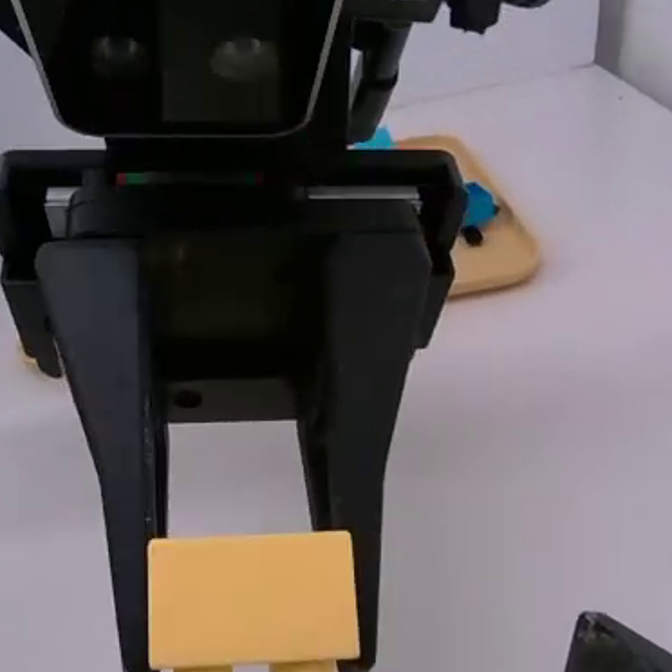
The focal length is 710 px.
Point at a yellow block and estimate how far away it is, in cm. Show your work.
Position in the image: (255, 598)
Edge pixels: (149, 601), (354, 601)
Apparent size = 354 - 149 = 205 px
Real size ≈ 3.2 cm
Depth = focal length · real size / apparent size = 710 · 3.2 / 205 = 11.1 cm
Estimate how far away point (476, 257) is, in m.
0.51
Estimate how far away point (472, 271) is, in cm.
49.5
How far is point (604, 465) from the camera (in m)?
0.35
